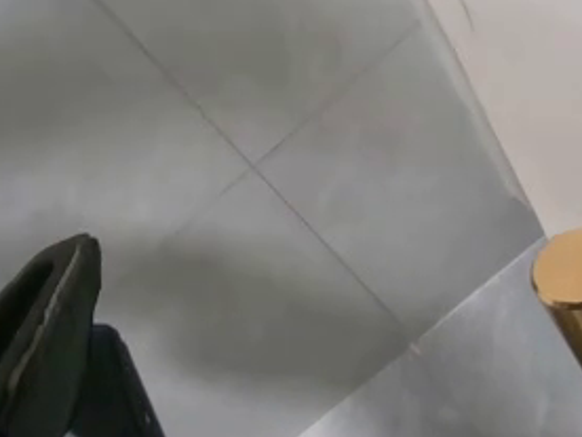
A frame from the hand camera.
Distance (the surface at 321,357, the surface at 176,298):
214 mm
the surface at 502,237 → the surface at 270,98 length:
362 mm
closer to viewer the surface at 321,357 vs the surface at 57,197:
the surface at 57,197
depth of the surface at 281,288:
785 mm
spatial distance the surface at 281,288 to the surface at 169,311:
127 mm
depth at the surface at 169,311:
757 mm
